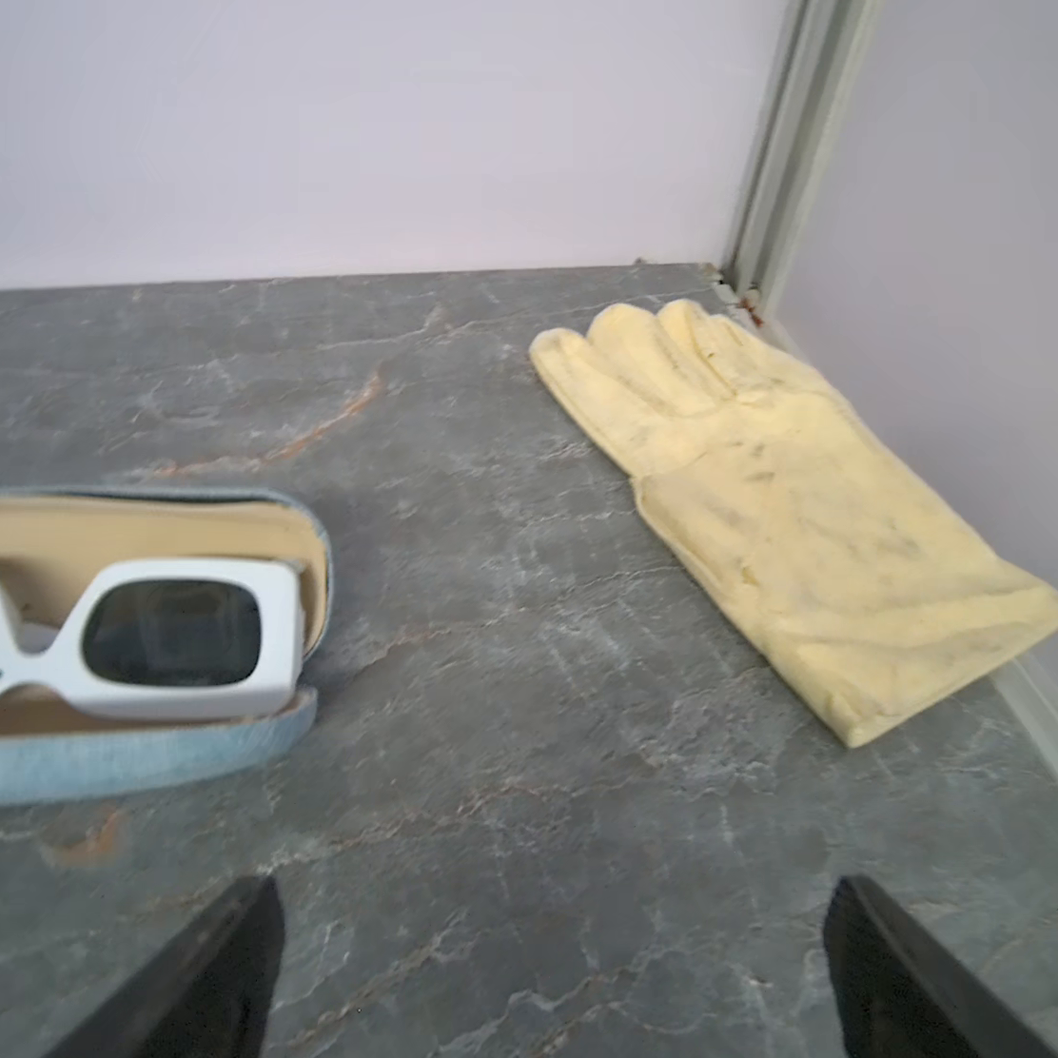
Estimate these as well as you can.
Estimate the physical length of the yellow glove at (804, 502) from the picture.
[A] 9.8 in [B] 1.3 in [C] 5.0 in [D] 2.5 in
A
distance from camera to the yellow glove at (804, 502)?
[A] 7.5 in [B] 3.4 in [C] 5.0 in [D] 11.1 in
D
